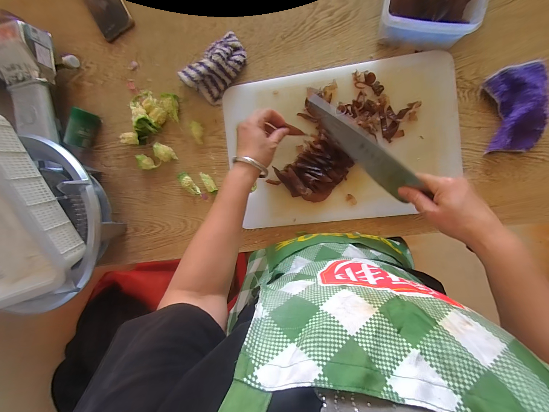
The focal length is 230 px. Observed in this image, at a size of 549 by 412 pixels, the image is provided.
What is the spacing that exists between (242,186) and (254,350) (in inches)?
8.48

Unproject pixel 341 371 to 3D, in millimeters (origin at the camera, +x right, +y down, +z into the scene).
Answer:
(42, 105, 146)

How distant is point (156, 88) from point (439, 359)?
63.2cm

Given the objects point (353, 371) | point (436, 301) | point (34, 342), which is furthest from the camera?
point (34, 342)

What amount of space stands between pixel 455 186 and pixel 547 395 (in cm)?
21.4

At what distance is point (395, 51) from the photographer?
0.445 meters

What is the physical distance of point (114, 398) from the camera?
15.5 centimetres

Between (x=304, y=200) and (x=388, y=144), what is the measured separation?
189 millimetres

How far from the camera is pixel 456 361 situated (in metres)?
0.152

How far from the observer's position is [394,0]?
0.397m

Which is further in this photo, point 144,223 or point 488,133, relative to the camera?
point 144,223

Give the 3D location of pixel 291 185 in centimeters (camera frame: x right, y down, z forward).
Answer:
(3.3, -4.0, 45.2)

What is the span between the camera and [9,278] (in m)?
0.461

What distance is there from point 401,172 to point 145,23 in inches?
23.88

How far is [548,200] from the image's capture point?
0.420 m

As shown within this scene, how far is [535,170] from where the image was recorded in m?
0.412

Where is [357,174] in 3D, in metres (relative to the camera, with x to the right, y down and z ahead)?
(0.159, -0.061, 0.444)

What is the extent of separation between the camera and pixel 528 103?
1.266ft

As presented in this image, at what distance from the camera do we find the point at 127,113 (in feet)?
1.703

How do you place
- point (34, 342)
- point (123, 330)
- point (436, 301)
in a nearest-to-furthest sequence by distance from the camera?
point (436, 301) → point (123, 330) → point (34, 342)

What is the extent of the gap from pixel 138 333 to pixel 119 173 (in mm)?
413

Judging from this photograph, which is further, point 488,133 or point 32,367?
point 32,367

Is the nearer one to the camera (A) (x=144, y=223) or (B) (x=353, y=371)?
(B) (x=353, y=371)
